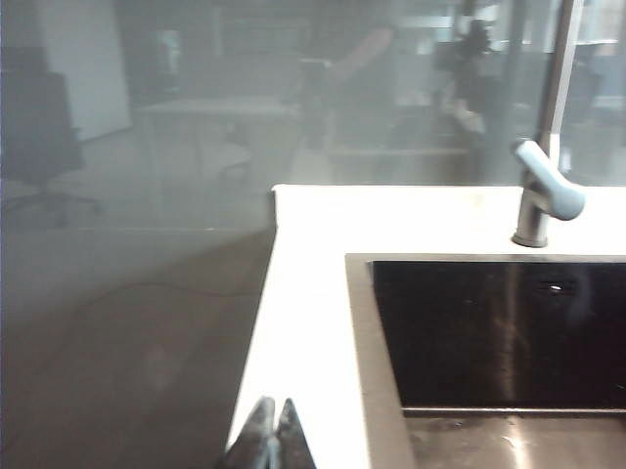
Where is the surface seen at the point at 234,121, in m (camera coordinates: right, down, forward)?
(-0.121, -0.159, 0.618)

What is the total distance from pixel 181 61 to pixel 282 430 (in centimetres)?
59.9

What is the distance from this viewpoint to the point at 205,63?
591 mm

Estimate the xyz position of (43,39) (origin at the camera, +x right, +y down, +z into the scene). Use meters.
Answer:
(-0.363, -0.257, 0.581)

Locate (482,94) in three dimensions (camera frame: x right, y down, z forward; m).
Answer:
(0.218, -0.191, 0.602)

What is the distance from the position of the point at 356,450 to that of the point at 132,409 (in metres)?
0.654

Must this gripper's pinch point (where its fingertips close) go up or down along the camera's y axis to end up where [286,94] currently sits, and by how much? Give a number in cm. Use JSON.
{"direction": "up", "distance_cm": 23.1}

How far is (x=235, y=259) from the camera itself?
685mm

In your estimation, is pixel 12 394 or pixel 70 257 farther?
pixel 12 394

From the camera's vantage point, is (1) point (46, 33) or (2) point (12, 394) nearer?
(1) point (46, 33)

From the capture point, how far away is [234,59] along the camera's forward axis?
23.22 inches

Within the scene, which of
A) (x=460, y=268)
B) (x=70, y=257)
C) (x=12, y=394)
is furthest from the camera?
(x=12, y=394)

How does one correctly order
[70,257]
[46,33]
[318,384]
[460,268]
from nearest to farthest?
[318,384] < [460,268] < [46,33] < [70,257]

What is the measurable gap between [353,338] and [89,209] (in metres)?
0.485

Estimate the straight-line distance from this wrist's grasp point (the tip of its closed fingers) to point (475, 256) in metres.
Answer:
0.473

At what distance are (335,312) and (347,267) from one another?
0.099 metres

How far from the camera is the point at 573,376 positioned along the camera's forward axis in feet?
1.822

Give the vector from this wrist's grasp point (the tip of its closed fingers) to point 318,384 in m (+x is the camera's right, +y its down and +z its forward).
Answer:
(0.007, 0.068, 0.220)

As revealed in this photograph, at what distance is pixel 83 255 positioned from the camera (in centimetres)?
68.3

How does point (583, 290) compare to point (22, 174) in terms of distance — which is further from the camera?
point (22, 174)

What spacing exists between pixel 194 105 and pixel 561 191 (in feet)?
1.546

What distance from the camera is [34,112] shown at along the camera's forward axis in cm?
61.2

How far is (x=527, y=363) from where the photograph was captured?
0.551 metres

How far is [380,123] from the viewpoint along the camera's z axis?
61.8 cm

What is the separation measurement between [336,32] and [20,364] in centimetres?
73.5

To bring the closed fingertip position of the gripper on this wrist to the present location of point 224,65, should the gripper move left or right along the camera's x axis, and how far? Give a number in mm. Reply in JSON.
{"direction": "left", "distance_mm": 119}

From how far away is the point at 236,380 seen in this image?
2.490ft
